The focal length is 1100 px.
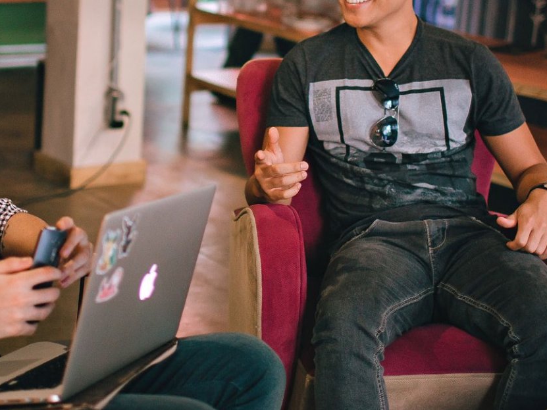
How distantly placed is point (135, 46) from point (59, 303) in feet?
4.95

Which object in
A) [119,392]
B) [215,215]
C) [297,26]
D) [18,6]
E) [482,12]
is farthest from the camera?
[18,6]

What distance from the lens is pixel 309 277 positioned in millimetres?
2384

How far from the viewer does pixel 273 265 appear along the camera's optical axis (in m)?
2.09

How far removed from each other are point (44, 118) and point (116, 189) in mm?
453

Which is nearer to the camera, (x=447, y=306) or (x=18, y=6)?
(x=447, y=306)

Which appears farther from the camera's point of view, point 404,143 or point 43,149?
point 43,149

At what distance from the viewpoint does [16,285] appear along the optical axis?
1.42m

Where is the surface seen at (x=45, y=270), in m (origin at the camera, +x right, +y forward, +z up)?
(-0.30, 1.45, -0.09)

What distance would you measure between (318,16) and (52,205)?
5.96ft

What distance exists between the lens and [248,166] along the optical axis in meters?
2.46

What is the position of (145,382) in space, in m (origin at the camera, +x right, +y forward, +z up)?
(-0.20, 1.66, -0.27)

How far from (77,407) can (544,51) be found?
3.41 meters

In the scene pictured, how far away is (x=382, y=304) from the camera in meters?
2.03

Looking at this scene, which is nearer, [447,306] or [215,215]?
[447,306]

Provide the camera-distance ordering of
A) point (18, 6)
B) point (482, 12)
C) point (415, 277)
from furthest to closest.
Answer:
point (18, 6) → point (482, 12) → point (415, 277)

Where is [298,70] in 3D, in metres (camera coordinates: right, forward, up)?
(0.05, 2.35, 0.29)

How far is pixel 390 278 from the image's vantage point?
2.07 m

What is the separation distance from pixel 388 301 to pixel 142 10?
2590 millimetres

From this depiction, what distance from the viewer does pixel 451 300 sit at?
2.13 meters

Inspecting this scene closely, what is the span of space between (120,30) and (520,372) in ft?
8.88

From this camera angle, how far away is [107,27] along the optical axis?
4266 millimetres

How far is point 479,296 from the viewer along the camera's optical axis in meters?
2.09
